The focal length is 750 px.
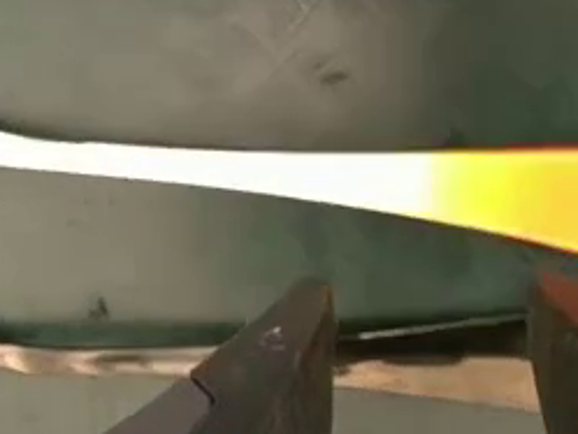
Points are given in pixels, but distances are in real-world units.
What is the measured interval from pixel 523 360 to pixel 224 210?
61 millimetres

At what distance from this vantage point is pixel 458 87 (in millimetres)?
133

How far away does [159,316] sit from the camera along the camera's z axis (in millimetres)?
148

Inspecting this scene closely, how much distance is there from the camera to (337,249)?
0.138 metres

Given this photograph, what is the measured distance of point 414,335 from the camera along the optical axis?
0.447 feet

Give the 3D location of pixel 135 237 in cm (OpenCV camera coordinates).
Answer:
(-2.9, 0.4, 14.7)

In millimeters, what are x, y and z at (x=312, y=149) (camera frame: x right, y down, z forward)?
(5, -12, 138)

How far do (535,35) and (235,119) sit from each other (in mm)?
56

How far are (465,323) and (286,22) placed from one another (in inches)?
2.50

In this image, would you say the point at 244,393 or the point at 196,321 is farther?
the point at 196,321

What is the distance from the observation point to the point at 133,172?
137 millimetres

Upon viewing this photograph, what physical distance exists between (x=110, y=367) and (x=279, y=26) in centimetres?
7.1

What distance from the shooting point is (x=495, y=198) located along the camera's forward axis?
124 millimetres

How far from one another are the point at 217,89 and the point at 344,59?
0.024 meters

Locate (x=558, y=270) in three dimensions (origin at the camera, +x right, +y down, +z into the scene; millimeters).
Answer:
(48, 10, 131)

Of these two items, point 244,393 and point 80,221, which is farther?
point 80,221

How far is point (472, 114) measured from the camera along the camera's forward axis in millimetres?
132

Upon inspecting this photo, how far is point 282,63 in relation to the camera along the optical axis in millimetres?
137

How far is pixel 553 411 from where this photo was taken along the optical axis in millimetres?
93

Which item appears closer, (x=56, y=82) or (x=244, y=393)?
(x=244, y=393)

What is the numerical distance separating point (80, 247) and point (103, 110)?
1.07 inches
